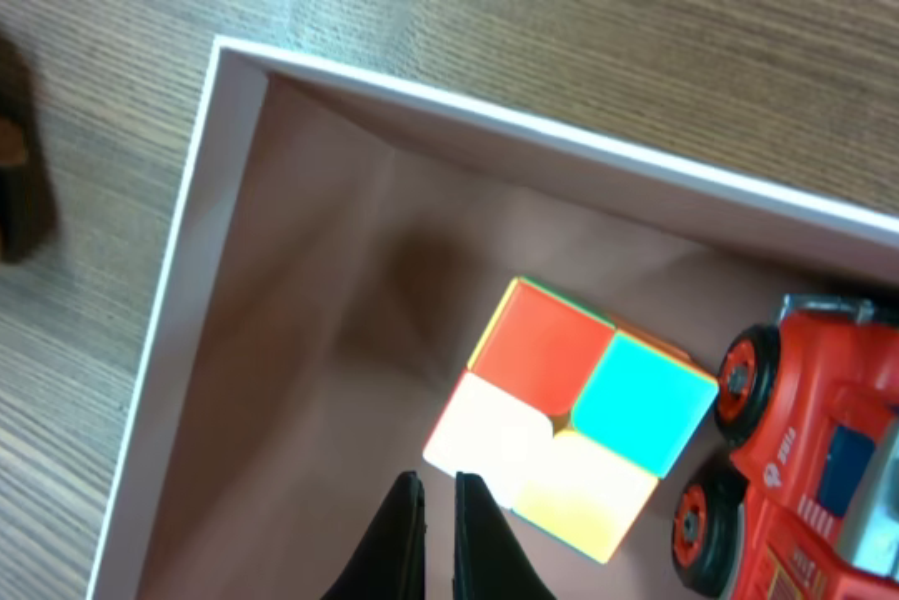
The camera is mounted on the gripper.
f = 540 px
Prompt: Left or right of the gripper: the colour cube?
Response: right

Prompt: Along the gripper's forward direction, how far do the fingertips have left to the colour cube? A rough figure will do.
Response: 1 inch

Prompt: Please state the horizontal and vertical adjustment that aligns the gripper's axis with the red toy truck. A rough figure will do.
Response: right by 3 inches, down by 0 inches

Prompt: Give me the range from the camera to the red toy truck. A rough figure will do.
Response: 4 inches

